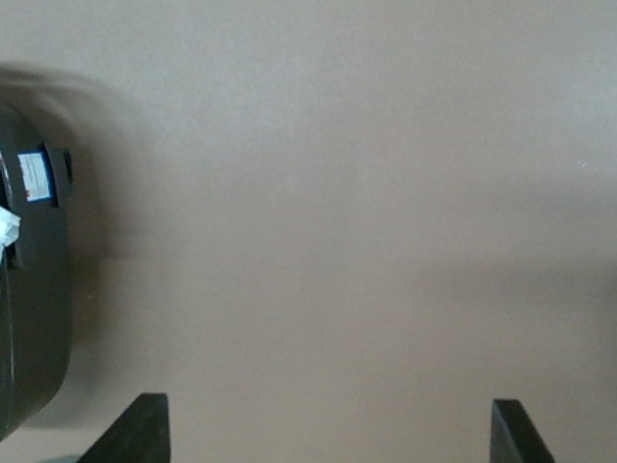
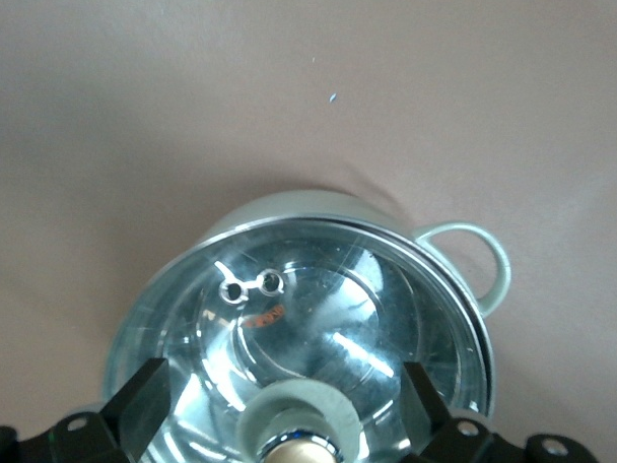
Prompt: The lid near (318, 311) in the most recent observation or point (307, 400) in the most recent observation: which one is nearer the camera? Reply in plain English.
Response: Point (307, 400) in the most recent observation is closest.

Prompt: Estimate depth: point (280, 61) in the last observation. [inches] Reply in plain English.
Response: It's 13in away.

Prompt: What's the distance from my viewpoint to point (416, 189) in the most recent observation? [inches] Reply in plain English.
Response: It's roughly 14in from the lens.

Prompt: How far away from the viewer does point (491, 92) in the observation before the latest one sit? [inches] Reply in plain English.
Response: The depth is 22in.

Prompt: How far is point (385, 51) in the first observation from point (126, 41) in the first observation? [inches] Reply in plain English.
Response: Best guess: 11in.

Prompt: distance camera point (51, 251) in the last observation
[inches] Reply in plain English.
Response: I'd say 14in.

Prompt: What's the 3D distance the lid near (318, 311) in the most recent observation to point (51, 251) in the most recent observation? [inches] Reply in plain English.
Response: 10in or so.

